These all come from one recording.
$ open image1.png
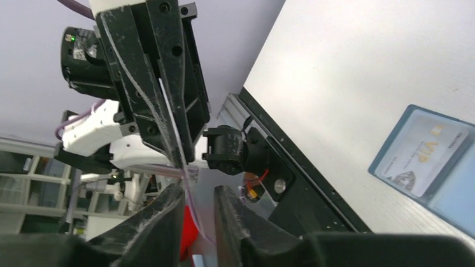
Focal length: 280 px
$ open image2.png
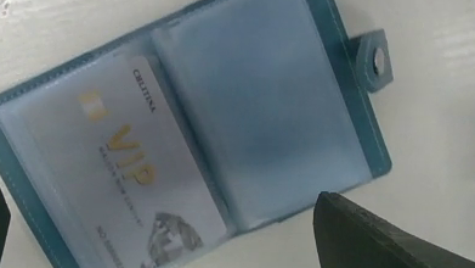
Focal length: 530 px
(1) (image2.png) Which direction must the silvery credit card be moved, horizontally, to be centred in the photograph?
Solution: right
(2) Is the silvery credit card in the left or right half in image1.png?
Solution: right
